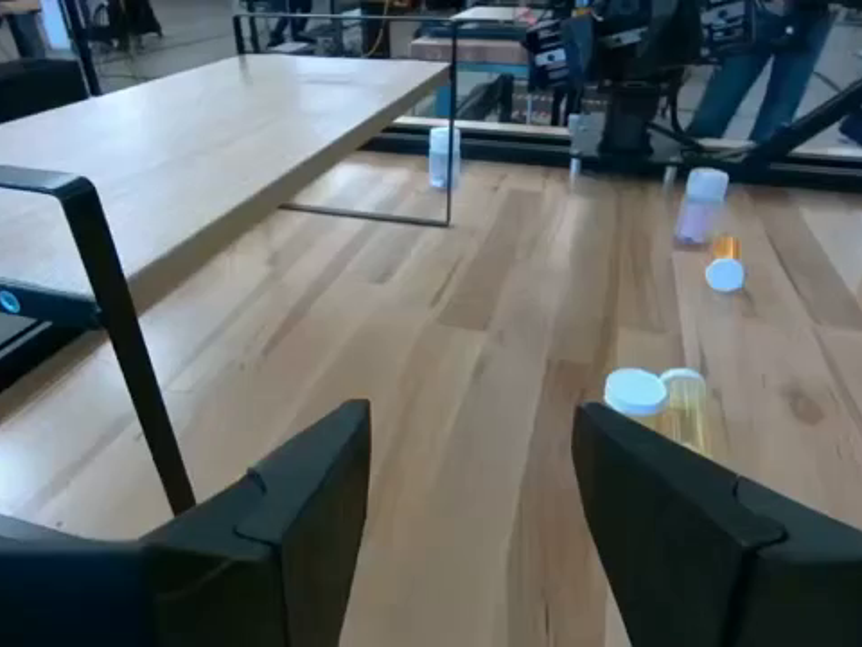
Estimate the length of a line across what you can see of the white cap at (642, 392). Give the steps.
Physical size ~ 2.5 cm
Edge pixels: (606, 392), (665, 392)
Size in the image = 665 - 606 = 59 px
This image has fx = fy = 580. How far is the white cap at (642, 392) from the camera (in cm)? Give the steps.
Depth = focal length * physical size / size in the image = 580 * 2.5 / 59 = 24.6 cm
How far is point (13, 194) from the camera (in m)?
0.222
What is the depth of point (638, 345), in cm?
39.0
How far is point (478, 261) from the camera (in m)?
0.494
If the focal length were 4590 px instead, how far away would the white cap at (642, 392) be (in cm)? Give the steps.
Depth = focal length * physical size / size in the image = 4590 * 2.5 / 59 = 194.5 cm
